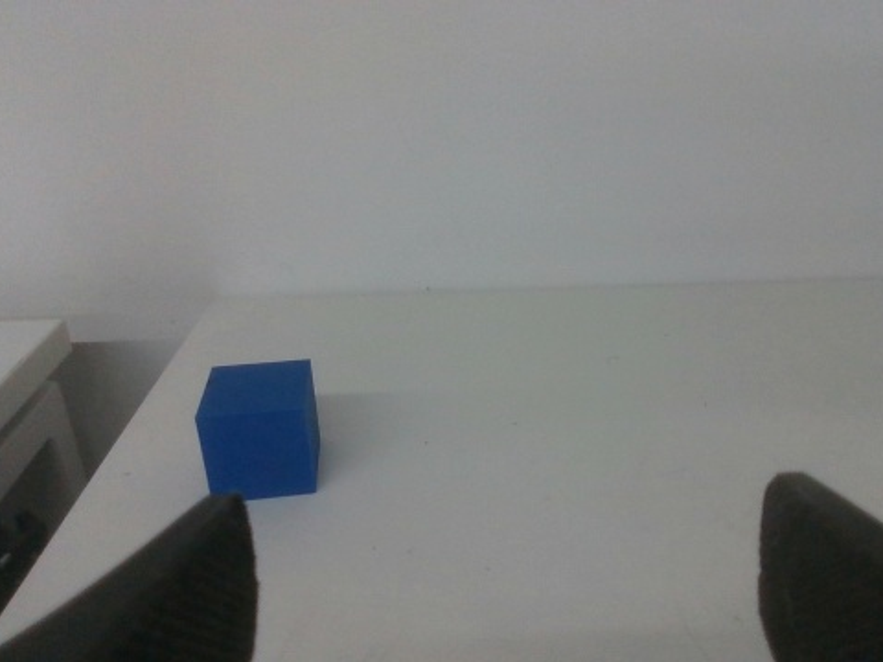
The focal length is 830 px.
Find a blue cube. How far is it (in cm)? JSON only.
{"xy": [260, 429], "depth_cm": 40.1}
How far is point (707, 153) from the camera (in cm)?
60.8
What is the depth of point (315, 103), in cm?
59.3
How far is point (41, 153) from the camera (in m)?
0.61
